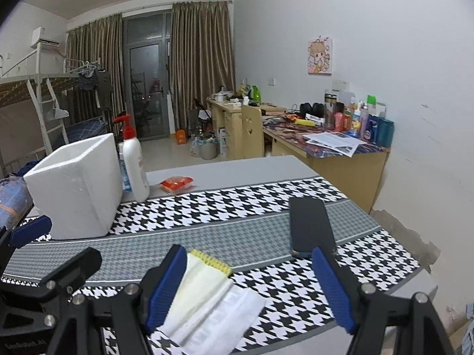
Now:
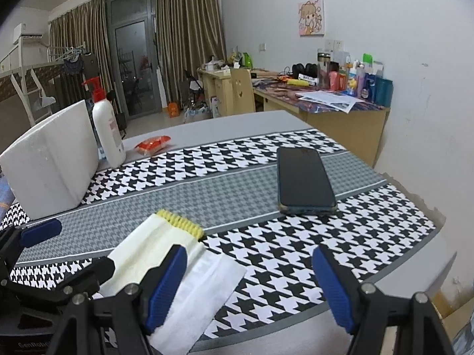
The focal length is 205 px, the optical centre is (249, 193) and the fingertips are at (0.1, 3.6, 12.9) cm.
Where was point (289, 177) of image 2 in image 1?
[298, 225]
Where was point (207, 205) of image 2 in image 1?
[232, 247]
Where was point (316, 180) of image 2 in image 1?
[321, 228]
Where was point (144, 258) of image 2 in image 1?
[184, 289]
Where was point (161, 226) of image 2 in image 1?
[196, 265]
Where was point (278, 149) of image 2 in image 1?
[289, 198]
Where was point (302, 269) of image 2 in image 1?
[309, 300]
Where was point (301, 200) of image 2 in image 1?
[309, 246]
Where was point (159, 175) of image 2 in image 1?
[185, 215]
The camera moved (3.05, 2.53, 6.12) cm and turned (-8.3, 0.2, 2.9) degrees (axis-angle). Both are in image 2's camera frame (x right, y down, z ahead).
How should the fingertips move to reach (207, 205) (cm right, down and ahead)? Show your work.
Match in image 1: (232, 247)
Lens distortion: small
Corrected for the turn = (232, 247) rotated by (8.3, -0.2, -2.9) degrees = (234, 217)
Disparity in x = 234 - 207 = 27 px
Pixels from centre = 234 - 249 = -15 px
Depth = (focal length × move right - pixels from centre × move ahead) / disparity = (205 × 3.05 - (-15) × 6.12) / 27 = (625.25 - (-91.8)) / 27 = 717.05 / 27 = 26.6 cm
Right of the camera = (x - centre x) × depth / focal length = (207 - 249) × 26.6 / 205 = -5.4 cm
Down from the camera = (y - centre y) × depth / focal length = (205 - 193) × 26.6 / 205 = 1.6 cm
Offset = (right, down, depth) - fingertips = (-5.4, 1.6, 26.6) - (0.1, 3.6, 12.9) = (-5.5, -2.0, 13.7) cm
If I closed now, would that point be between the fingertips? no
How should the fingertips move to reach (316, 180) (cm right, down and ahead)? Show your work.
Match in image 1: (321, 228)
Lens distortion: too large to triangulate
Depth by eye ≈ 27.9 cm
Right of the camera ≈ 9.6 cm
Down from the camera ≈ -1.9 cm
Offset = (right, down, depth) - fingertips = (9.6, -1.9, 27.9) - (0.1, 3.6, 12.9) = (9.5, -5.5, 15.0) cm
If I closed now, would that point be between the fingertips? no
